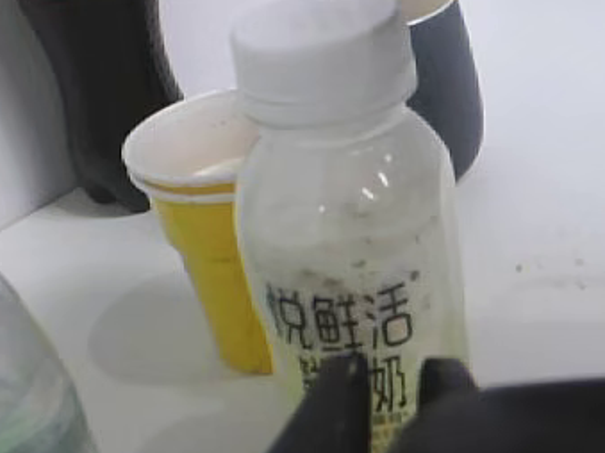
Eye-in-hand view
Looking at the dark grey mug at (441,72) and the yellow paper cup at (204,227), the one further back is the dark grey mug.
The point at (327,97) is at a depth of 182 millimeters.
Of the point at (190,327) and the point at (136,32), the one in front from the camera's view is the point at (190,327).
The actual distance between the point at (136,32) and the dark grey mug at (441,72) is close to 143 millimeters.
